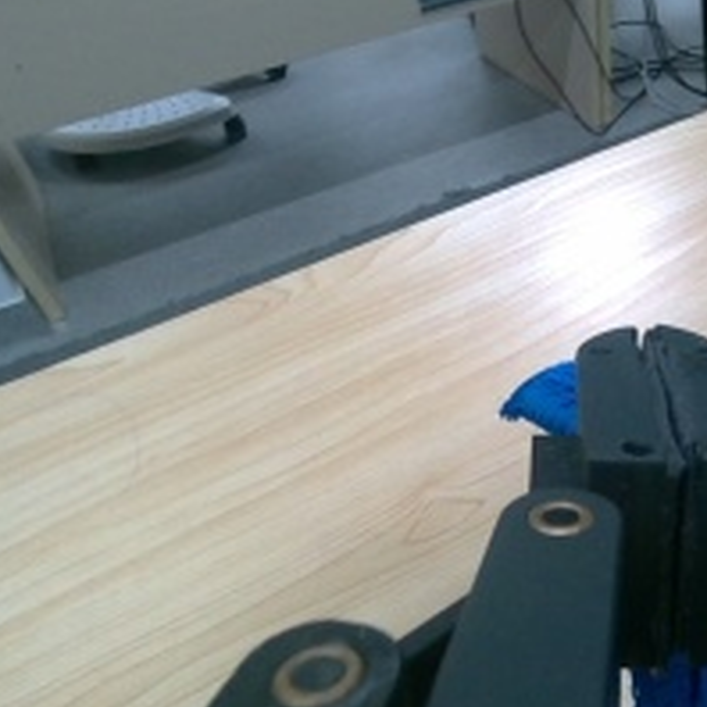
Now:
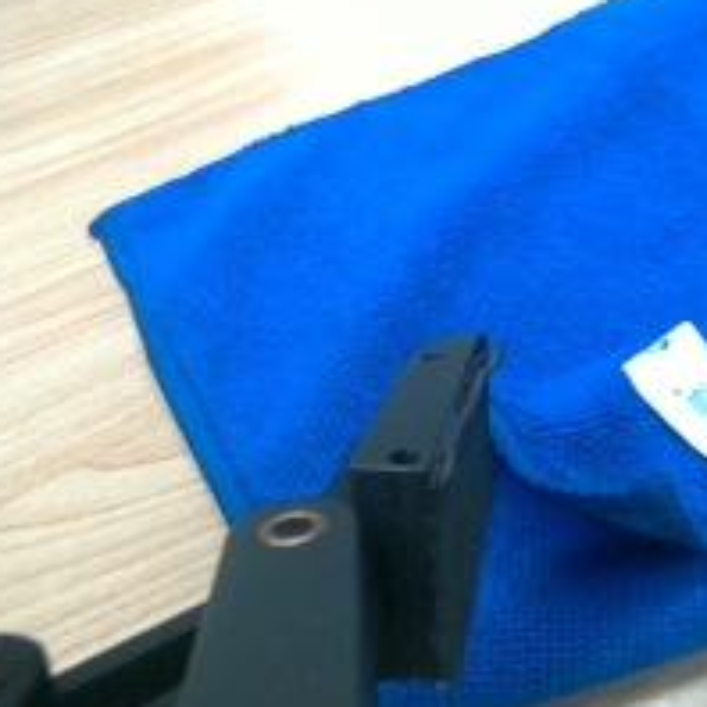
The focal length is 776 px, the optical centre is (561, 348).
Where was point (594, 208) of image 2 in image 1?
hidden
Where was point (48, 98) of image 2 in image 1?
[261, 420]
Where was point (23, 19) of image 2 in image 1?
[238, 345]
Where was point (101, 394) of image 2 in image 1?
hidden
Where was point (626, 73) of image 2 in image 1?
hidden
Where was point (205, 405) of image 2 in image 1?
hidden
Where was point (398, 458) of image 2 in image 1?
on the gripper
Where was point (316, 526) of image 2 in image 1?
on the gripper
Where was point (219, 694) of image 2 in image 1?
on the gripper
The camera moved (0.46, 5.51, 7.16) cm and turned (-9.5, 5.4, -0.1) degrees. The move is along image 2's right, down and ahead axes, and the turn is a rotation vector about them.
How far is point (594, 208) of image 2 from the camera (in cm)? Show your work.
Same point in image 1: hidden, so can't triangulate
Depth by eye ≈ 20.4 cm
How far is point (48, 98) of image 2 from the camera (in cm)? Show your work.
Same point in image 1: (261, 420)
Lens distortion: small
With the camera's turn undone = (261, 420) rotated by (9.5, -5.4, 0.1) degrees = (174, 291)
Shift in y = 291 - 98 = 193 px
Pixels from centre = 291 - 348 = -57 px
Depth = (focal length × move down - pixels from centre × move ahead) / shift = (776 × 5.51 - (-57) × 7.16) / 193 = (4275.76 - (-408.12)) / 193 = 4683.88 / 193 = 24.3 cm
